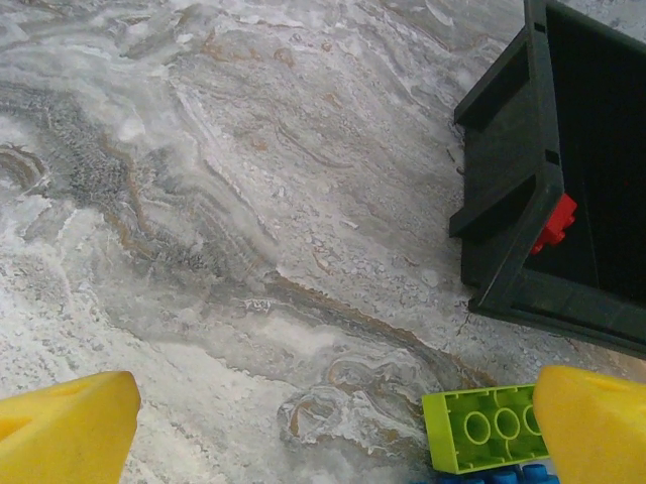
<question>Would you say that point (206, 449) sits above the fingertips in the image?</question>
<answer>Nope.</answer>
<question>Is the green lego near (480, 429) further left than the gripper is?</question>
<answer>nope</answer>
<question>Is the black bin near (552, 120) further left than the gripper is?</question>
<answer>nope</answer>
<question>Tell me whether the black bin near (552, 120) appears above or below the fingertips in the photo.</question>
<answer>The black bin near (552, 120) appears above the fingertips in the photo.</answer>
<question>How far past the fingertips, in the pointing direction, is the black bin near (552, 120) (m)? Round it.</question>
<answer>0.12 m ahead.</answer>
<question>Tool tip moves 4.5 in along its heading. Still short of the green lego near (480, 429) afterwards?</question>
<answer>nope</answer>
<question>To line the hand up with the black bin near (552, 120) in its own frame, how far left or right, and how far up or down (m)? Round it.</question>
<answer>It's 0.10 m to the right and 0.04 m up.</answer>
